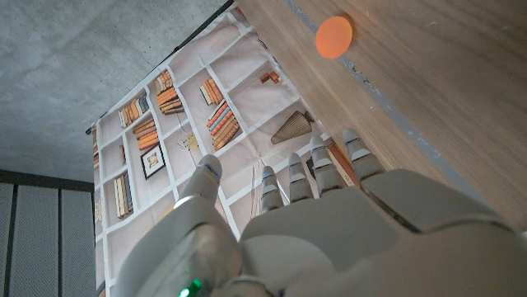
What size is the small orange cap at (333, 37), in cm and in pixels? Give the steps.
True span ≈ 4.3 cm
Edges: (321, 24), (346, 50)
Apparent span = √((346 − 321)² + (50 − 24)²) = 36 px
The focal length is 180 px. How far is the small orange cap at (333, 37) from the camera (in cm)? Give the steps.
Depth = focal length × true span ÷ apparent span = 180 × 4.3 ÷ 36 = 21.5 cm
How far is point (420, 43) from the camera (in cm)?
15.4
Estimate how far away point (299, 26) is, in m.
0.347
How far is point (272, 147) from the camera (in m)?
0.529
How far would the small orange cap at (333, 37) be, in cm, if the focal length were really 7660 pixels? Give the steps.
Depth = focal length × true span ÷ apparent span = 7660 × 4.3 ÷ 36 = 914.9 cm
